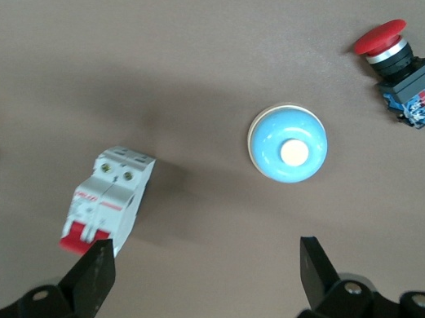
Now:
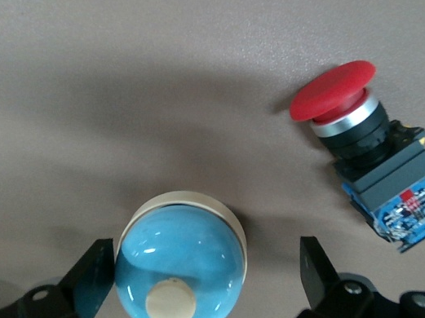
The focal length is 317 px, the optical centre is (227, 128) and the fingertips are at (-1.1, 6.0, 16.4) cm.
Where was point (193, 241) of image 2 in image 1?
[300, 123]
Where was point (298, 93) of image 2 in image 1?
[358, 40]
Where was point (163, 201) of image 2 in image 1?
[276, 107]
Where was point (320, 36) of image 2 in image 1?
[370, 7]
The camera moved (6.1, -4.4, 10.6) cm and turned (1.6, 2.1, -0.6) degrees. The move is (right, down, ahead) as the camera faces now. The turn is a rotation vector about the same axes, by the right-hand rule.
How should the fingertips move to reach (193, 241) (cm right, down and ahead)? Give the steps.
In image 1: (300, 123)
Lens distortion: small
Corrected for the turn = (300, 123) rotated by (-1.6, -2.1, 0.6) degrees = (288, 133)
Disparity in y = 133 − 241 = -108 px
Pixels from centre = 133 − 128 = 5 px
Depth = (focal length × move down − pixels from centre × move ahead) / disparity = (317 × (-4.4) − 5 × 10.6) / (-108) = (-1394.8 − 53) / (-108) = -1447.8 / (-108) = 13.4 cm
Right of the camera = (x − centre x) × depth / focal length = (193 − 227) × 13.4 / 317 = -1.4 cm
Down from the camera = (y − centre y) × depth / focal length = (241 − 128) × 13.4 / 317 = 4.8 cm
From the fingertips = (right, down, depth) − fingertips = (-1.4, 4.8, 13.4) − (-1.1, 6.0, 16.4) = (-0.3, -1.2, -3.0) cm
Would the fingertips close on that exact spot? maybe
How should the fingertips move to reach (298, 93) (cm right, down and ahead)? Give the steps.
In image 1: (358, 40)
Lens distortion: small
Corrected for the turn = (358, 40) rotated by (-1.6, -2.1, 0.6) degrees = (345, 52)
Disparity in x = 345 − 298 = 47 px
Pixels from centre = 345 − 227 = 118 px
Depth = (focal length × move right − pixels from centre × move ahead) / disparity = (317 × 6.1 − 118 × 10.6) / 47 = (1933.7 − 1250.8) / 47 = 682.9 / 47 = 14.5 cm
Right of the camera = (x − centre x) × depth / focal length = (298 − 227) × 14.5 / 317 = 3.2 cm
Down from the camera = (y − centre y) × depth / focal length = (93 − 128) × 14.5 / 317 = -1.6 cm
From the fingertips = (right, down, depth) − fingertips = (3.2, -1.6, 14.5) − (-1.1, 6.0, 16.4) = (4.3, -7.6, -1.9) cm
Would the fingertips close on that exact spot? no
